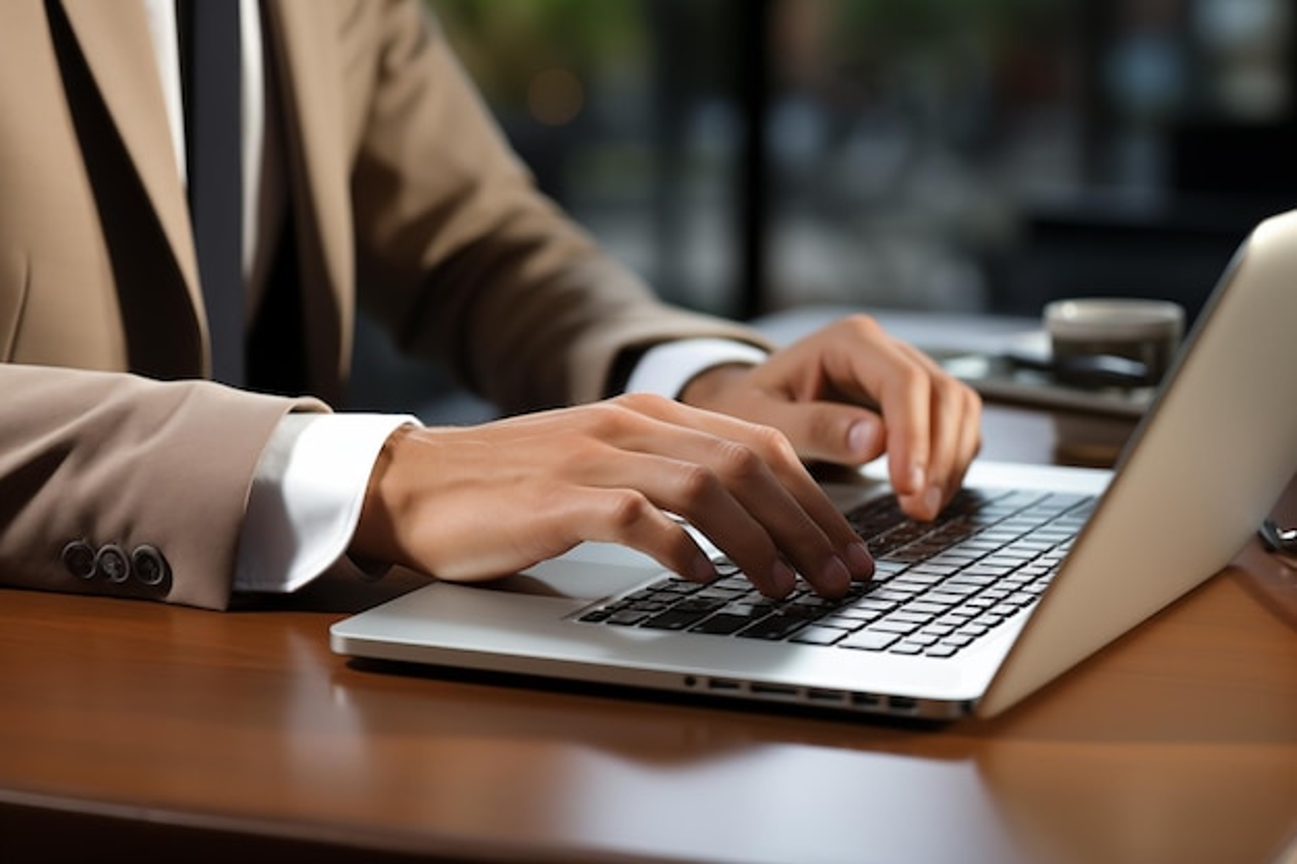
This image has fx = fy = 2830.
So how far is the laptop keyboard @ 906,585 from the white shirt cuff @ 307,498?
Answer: 21.7 cm
